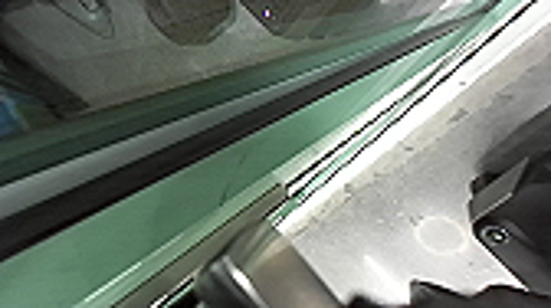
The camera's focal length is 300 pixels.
How far away does the spot at (411, 191) sit from the point where this was shot? (in centimetres)
Answer:
I'd say 115.2 centimetres.
Would you say the spot at (428, 109) sits under 60 centimetres away from the camera?
Answer:
no
I wonder if the spot at (447, 194) is further away from the camera than the spot at (234, 139).
Answer:
yes
